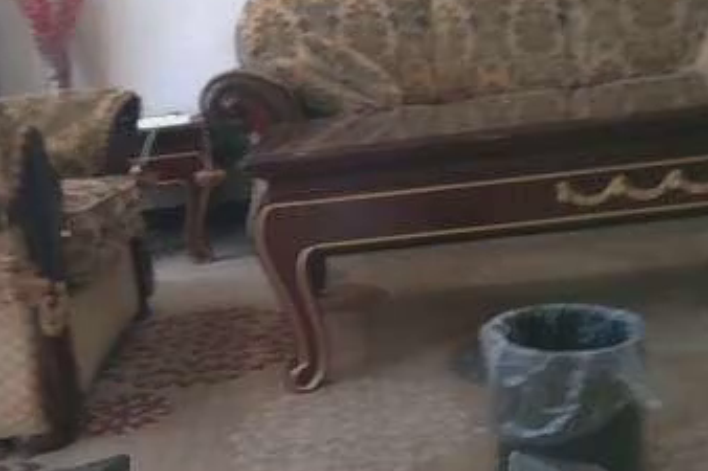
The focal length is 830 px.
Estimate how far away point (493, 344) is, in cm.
118.4
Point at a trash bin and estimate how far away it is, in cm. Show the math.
Location: (566, 375)
Edges: (494, 402), (648, 394)
Span in pixels = sqrt((648 - 494)^2 + (402 - 394)^2) = 154 px
Physical span: about 20.5 cm
Depth = focal length * physical span / span in pixels = 830 * 20.5 / 154 = 110.5 cm
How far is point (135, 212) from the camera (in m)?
2.074
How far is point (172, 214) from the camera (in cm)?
370.1
